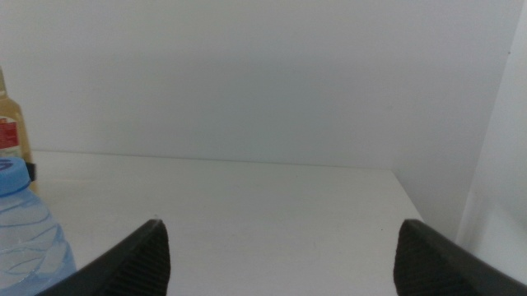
### How far does the arm still need to advance before the fingertips are even with the bottle at <37, 262>? Round it.
9 centimeters

### how much sideways and how much vertical for the gripper to target the bottle at <37, 262>
Round it.
15 centimeters to the left, 8 centimeters down

